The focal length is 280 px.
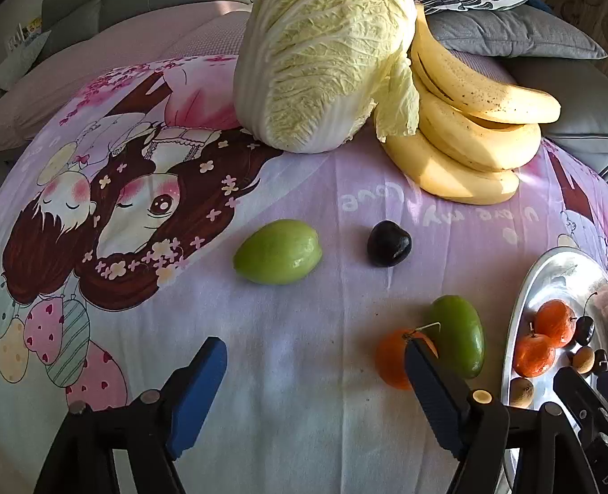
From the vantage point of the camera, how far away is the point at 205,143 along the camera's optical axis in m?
0.231

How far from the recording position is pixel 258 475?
4.71 inches

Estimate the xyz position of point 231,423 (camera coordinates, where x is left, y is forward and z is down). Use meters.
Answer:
(0.045, 0.135, 0.104)

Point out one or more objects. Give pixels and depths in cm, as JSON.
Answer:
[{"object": "small orange mandarin", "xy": [388, 361], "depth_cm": 13.6}, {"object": "pale yellow-white napa cabbage", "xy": [319, 51], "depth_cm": 12.2}, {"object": "dark-green oval fruit", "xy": [461, 335], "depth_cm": 13.6}, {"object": "pale-green pointed fruit", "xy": [277, 251], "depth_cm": 15.7}, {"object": "pink-and-lilac cartoon-print bedsheet", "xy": [297, 431], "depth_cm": 13.4}]

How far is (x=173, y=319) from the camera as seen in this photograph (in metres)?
0.163

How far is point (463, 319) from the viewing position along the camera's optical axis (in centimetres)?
13.9

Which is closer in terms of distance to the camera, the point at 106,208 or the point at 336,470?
the point at 336,470

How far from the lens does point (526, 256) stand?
18.6cm

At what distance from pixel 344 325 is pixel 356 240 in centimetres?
6.0

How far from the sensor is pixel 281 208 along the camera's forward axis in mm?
201

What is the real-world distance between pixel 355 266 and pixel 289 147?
0.356 ft

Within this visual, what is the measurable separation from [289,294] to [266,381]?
5.6 centimetres

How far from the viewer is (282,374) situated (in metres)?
0.150

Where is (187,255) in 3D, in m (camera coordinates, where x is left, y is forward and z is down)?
(0.083, 0.183, 0.005)

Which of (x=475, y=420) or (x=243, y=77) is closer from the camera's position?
(x=475, y=420)

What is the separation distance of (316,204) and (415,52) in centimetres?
14.0

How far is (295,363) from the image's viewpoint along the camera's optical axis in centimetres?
15.4

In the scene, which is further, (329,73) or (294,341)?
(294,341)
